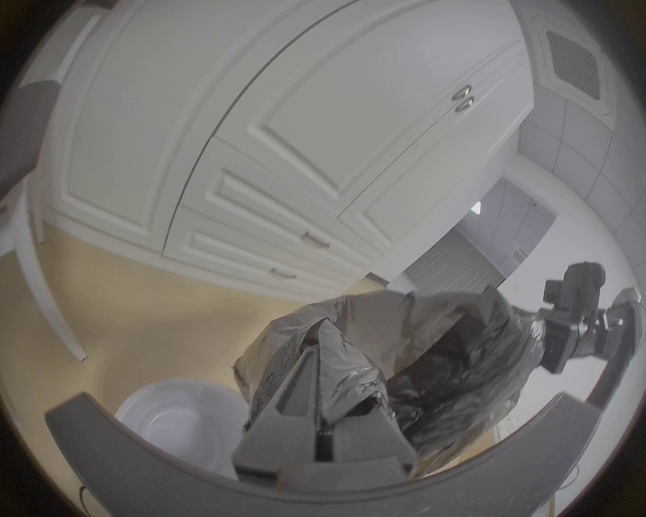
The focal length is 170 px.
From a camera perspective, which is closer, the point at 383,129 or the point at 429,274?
the point at 383,129

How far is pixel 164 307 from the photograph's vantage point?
381 millimetres

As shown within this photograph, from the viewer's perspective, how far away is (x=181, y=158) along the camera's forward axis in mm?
270

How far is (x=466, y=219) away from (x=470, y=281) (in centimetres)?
190.7

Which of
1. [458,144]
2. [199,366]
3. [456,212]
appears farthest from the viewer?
[456,212]

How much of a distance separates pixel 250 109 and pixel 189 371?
24.03 inches

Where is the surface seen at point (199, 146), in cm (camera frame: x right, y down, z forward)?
(-25.2, -22.9, 27.1)

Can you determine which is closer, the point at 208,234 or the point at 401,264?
the point at 208,234

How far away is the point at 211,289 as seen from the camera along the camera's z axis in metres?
0.546

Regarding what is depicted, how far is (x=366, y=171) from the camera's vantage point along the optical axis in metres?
0.456

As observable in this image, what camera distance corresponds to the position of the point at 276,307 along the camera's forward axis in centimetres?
72.4

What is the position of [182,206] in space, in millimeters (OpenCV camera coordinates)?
(-339, -127, 341)

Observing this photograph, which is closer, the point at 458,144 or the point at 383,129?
the point at 383,129

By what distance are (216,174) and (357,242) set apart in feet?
1.685

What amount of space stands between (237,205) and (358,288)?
4.662ft

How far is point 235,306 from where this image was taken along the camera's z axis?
57.7 centimetres

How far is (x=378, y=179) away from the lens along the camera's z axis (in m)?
0.487

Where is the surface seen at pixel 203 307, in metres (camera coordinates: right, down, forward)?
(-0.379, 0.155, 0.478)

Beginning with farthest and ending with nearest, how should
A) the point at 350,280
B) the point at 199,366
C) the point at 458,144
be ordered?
the point at 350,280 > the point at 458,144 > the point at 199,366

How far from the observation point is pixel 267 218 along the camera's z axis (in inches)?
18.07

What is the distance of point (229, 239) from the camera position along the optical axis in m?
0.461

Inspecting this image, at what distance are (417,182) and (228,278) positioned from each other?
753 millimetres

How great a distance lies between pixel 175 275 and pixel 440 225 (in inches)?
96.32
